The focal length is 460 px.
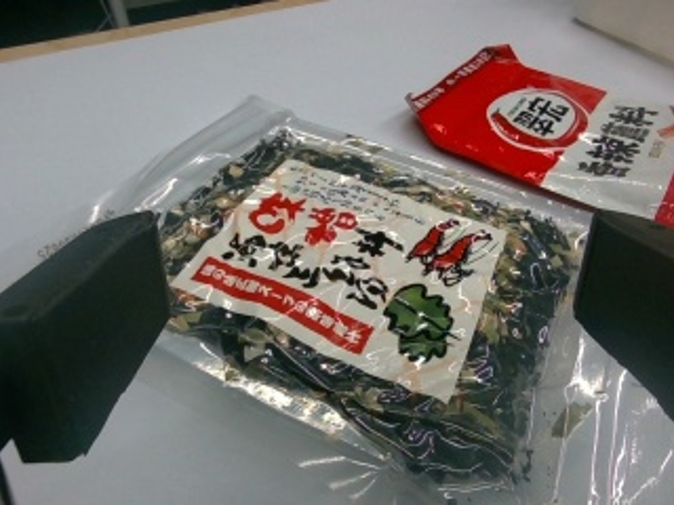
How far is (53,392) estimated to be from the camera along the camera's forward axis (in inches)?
2.43

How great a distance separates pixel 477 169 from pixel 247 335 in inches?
6.82

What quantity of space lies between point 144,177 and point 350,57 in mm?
204

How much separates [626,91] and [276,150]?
0.279m

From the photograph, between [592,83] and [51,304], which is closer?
[51,304]

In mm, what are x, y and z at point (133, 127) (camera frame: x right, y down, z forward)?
(-127, -79, 287)

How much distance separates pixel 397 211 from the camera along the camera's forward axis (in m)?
0.222

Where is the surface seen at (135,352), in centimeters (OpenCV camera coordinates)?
(-3.5, 1.7, 8.0)

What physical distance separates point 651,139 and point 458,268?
185 mm

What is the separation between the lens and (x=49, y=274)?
0.225ft

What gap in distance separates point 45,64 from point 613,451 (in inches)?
16.64

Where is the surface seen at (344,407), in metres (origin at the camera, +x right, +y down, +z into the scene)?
(0.002, 0.052, 0.152)

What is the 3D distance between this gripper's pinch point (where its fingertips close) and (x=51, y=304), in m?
0.065

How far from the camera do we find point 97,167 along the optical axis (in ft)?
0.846

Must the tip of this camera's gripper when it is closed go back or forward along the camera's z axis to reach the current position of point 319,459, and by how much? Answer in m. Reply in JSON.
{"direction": "forward", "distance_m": 0.035}

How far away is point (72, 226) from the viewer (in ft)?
0.734

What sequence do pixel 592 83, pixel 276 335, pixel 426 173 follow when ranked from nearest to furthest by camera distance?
pixel 276 335 → pixel 426 173 → pixel 592 83

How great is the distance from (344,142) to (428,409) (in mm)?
166

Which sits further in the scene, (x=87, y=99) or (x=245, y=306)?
(x=87, y=99)

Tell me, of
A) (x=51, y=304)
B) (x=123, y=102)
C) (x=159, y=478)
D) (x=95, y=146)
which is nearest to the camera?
(x=51, y=304)

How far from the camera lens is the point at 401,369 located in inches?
6.36

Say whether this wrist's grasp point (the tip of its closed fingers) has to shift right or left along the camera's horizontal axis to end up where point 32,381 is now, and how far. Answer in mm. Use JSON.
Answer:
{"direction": "left", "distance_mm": 46}

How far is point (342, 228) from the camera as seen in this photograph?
0.692 ft

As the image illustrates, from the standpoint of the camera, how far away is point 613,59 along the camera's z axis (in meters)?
0.384

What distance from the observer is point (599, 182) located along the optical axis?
25.0 cm

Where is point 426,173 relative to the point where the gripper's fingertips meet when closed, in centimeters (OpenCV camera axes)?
(4.3, -3.9, 14.3)

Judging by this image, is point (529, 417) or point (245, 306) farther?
point (245, 306)
